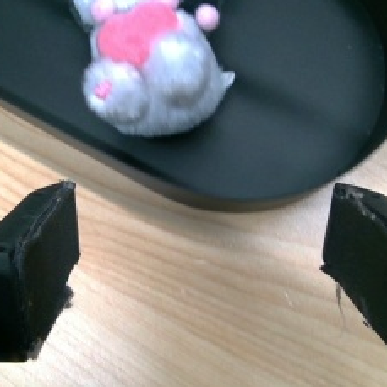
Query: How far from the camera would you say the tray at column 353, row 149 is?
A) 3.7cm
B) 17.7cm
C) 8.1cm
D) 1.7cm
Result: B
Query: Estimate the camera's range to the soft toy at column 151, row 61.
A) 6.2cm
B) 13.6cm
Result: B
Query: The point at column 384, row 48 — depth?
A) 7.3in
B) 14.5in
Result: A
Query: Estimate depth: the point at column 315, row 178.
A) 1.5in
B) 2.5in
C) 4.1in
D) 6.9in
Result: D
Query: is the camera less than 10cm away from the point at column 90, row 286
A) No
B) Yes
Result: A
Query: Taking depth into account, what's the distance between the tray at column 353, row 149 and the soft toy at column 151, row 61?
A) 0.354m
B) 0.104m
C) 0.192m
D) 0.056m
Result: B
